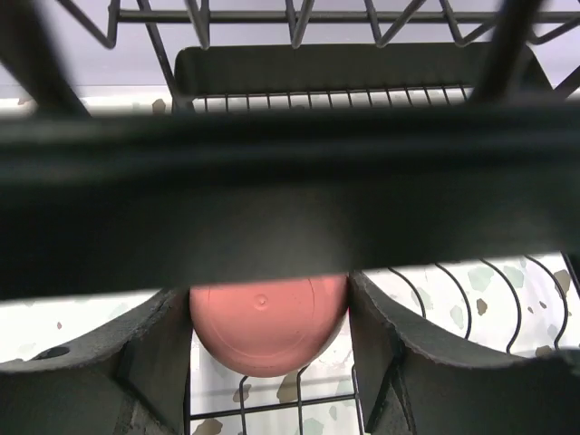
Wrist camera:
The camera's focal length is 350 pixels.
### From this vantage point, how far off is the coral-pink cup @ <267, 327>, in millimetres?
122mm

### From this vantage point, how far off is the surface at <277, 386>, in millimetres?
236mm

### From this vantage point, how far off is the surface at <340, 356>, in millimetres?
245mm

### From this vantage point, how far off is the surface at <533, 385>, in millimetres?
40mm

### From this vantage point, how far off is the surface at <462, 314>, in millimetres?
260mm

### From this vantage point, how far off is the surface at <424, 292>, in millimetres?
265mm

